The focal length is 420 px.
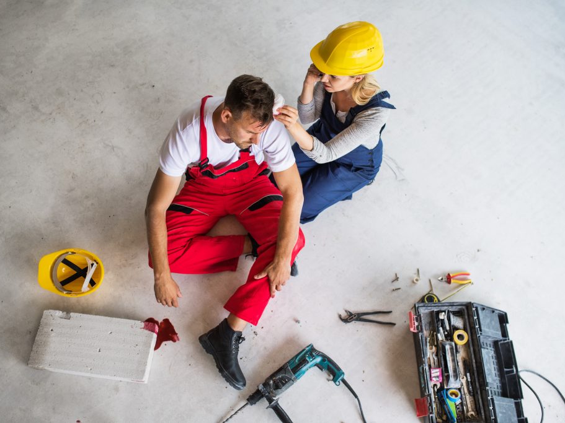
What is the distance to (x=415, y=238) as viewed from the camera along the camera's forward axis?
2199 mm

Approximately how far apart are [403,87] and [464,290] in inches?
48.5

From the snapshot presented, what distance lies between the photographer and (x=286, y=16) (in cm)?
263

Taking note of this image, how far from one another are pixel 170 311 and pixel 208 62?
4.76 ft

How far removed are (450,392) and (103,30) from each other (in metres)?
2.70

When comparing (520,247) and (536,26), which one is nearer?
(520,247)

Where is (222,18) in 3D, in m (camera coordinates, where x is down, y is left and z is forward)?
(-1.20, 0.37, 2.59)

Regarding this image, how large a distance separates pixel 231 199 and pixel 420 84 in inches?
56.2

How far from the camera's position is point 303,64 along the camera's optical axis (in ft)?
8.27

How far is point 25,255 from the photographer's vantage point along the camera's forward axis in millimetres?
2044

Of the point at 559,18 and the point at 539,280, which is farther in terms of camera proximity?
the point at 559,18

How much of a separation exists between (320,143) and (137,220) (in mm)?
1039

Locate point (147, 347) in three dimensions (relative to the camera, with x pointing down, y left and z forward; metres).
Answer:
(0.61, 0.60, 1.86)

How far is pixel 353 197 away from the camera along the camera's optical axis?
2.26 metres

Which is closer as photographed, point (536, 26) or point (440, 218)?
point (440, 218)

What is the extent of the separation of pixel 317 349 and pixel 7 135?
1.98 metres

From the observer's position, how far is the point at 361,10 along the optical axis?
8.84 feet

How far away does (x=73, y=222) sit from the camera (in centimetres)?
212

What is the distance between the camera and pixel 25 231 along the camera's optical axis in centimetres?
208

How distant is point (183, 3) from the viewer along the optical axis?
260cm

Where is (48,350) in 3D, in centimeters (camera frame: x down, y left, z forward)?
(62, 104, 185)
